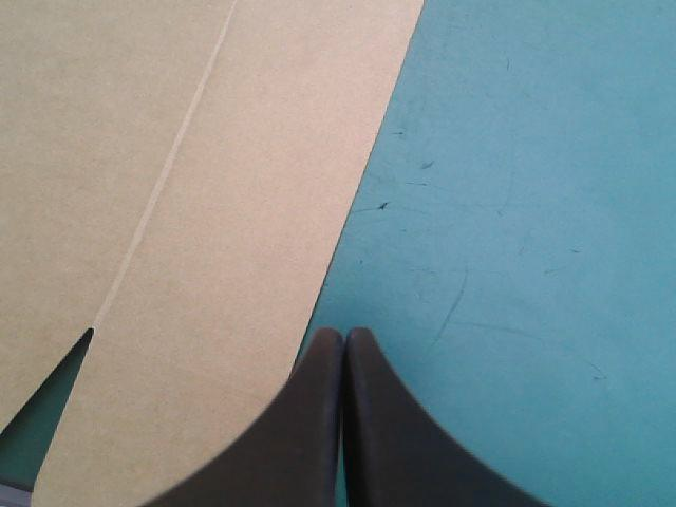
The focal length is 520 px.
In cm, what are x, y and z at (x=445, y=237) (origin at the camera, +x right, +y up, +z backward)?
(5.7, -0.4, -27.5)

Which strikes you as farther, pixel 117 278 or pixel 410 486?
pixel 117 278

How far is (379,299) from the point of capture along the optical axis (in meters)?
0.270

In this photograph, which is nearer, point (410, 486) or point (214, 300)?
point (410, 486)

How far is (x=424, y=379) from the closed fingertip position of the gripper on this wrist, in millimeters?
154

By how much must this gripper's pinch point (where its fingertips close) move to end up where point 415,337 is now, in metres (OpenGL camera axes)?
(0.039, -0.023, -0.145)

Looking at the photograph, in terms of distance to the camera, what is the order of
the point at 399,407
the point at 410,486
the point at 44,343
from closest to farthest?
the point at 410,486 < the point at 399,407 < the point at 44,343

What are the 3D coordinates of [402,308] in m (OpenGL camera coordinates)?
(0.034, -0.041, -0.269)

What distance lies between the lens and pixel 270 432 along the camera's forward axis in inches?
3.02

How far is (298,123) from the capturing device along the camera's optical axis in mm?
284

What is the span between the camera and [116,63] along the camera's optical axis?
11.38 inches

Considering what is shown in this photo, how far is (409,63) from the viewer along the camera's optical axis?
0.952 feet

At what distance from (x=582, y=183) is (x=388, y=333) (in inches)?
5.14

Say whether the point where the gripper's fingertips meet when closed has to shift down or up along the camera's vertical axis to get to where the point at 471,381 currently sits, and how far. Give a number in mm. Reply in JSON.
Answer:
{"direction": "down", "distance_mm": 45}

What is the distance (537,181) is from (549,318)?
0.237 feet

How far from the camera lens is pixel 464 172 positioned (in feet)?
0.920

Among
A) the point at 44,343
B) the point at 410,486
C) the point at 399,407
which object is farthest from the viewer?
the point at 44,343

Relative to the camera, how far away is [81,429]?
24.9 cm

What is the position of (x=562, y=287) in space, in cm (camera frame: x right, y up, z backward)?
(11.6, -3.0, -27.1)

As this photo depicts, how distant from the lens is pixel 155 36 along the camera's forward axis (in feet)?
0.956

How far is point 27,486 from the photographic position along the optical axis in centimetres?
24.6

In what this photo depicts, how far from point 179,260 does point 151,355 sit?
0.048 m

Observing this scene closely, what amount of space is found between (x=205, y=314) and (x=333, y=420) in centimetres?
19.1

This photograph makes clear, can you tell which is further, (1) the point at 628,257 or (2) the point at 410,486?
(1) the point at 628,257

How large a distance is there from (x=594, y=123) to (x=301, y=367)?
0.251 metres

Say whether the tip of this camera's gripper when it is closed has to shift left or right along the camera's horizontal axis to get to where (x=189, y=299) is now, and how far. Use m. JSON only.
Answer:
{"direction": "left", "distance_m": 0.076}

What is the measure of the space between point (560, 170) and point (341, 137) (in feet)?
0.388
